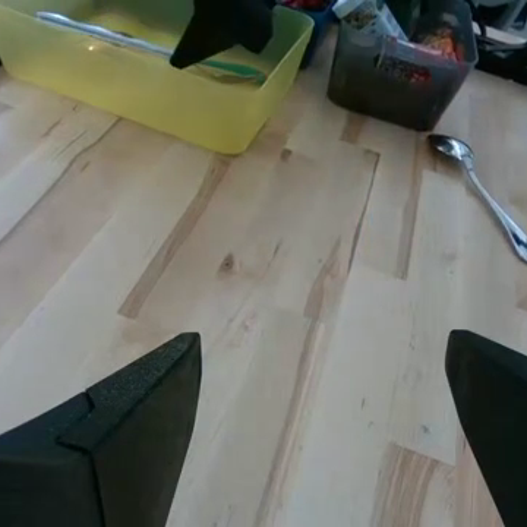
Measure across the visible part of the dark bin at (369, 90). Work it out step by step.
Actual span ≈ 12.9 cm
Edges: (337, 45), (468, 72)
Apparent span = √((468 - 337)² + (72 - 45)²) = 134 px
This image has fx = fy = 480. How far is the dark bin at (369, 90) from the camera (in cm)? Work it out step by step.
Depth = focal length × actual span / apparent span = 480 × 12.9 / 134 = 46.2 cm
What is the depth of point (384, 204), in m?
0.412
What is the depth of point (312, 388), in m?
0.284
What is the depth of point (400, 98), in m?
0.481
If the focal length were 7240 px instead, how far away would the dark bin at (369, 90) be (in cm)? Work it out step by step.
Depth = focal length × actual span / apparent span = 7240 × 12.9 / 134 = 697.0 cm
